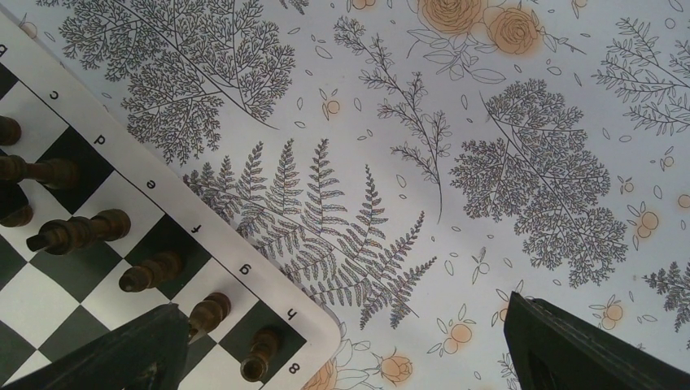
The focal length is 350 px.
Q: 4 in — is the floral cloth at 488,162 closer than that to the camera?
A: nope
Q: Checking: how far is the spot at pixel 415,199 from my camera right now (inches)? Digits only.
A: 8.1
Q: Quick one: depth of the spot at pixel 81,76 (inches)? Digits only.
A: 7.8
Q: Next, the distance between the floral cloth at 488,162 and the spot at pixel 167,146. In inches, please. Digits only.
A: 7.4
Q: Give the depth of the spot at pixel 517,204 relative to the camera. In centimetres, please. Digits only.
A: 20.8
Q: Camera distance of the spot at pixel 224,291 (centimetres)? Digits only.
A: 20.5
